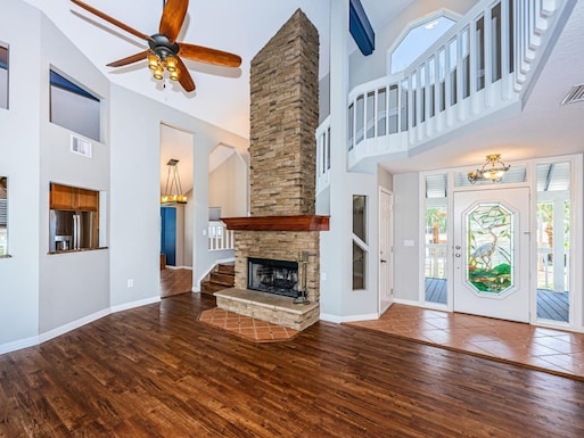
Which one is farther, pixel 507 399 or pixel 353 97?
pixel 353 97

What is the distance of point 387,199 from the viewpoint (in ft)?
16.4

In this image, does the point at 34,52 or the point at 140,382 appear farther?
the point at 34,52

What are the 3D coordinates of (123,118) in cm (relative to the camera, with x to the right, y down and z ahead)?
(-292, -173, 443)

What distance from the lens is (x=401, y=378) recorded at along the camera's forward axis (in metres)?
2.73

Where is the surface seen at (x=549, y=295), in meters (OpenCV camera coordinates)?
(4.46, 1.32, 5.17)

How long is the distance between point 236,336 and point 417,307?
327 cm

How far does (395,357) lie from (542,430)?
1210mm

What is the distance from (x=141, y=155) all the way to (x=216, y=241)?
2558mm

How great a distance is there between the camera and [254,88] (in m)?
5.11

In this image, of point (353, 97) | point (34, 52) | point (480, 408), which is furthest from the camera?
point (353, 97)

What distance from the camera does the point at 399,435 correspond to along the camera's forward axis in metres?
2.00

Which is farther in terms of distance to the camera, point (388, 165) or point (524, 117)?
point (388, 165)

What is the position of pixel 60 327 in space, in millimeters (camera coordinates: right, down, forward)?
(-3065, 1425, 3400)

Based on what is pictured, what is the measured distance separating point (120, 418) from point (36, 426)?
0.57 metres

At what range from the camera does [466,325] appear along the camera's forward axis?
419cm

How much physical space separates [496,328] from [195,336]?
420 cm

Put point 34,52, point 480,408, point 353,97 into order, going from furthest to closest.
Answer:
point 353,97, point 34,52, point 480,408

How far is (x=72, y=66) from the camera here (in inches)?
140

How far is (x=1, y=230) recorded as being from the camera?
2971 millimetres

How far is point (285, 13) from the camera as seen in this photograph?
4.61 metres

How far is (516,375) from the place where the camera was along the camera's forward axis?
2868mm

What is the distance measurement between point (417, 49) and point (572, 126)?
3.36 meters
